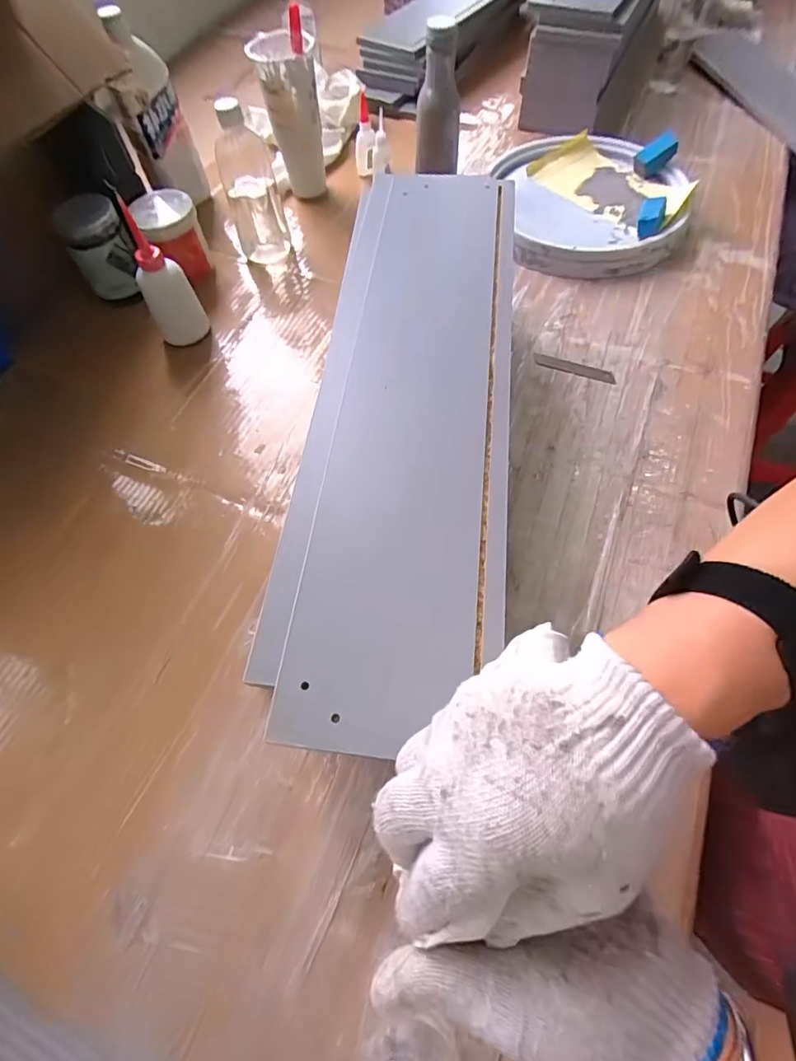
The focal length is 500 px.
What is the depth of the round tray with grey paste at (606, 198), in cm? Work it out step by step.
Opposite edges: (489, 175), (686, 175)
Real span: about 28.5 cm
Apparent span = 686 - 489 = 197 px
Distance = focal length * real span / apparent span = 500 * 28.5 / 197 = 72.3 cm
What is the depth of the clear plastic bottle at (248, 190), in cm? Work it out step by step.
Opposite edges: (227, 96), (269, 264)
Real span: about 23.2 cm
Apparent span = sqrt((269 - 227)^2 + (264 - 96)^2) = 173 px
Distance = focal length * real span / apparent span = 500 * 23.2 / 173 = 67.1 cm
